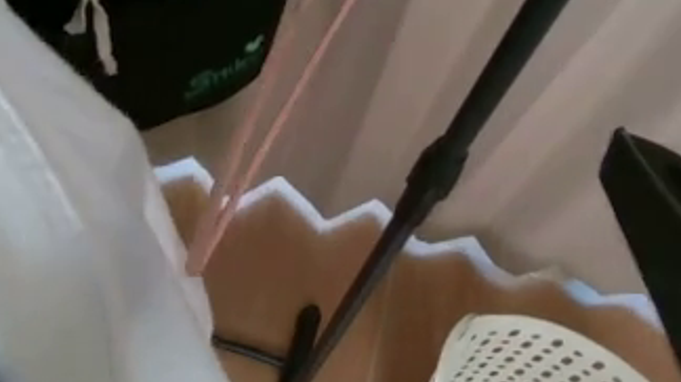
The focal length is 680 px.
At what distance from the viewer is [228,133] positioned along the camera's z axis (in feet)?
3.83

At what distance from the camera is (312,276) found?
4.229ft

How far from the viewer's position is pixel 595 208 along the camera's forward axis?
3.783ft

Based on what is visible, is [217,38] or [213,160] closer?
[217,38]

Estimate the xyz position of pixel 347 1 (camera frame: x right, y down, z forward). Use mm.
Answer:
(7, -249, 899)

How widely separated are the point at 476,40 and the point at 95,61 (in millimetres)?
562

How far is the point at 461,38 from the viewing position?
3.011ft

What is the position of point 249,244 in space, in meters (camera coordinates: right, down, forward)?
(-0.176, 0.101, 1.292)

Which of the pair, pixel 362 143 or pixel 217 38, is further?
pixel 362 143

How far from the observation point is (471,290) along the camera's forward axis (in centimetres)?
134.3

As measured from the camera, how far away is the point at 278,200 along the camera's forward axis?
1354mm

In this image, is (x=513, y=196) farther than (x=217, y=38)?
Yes

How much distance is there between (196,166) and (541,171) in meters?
0.62

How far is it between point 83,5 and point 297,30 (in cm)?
53.6

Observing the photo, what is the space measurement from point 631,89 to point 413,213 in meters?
0.53

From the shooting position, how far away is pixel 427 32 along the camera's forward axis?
2.958 ft

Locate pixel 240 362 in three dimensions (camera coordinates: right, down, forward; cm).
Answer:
(-17.4, 29.4, 117.5)

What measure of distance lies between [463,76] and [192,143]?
508 mm

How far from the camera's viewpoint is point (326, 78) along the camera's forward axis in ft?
3.34

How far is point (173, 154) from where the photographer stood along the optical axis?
1.27 meters

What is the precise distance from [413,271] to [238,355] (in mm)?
376
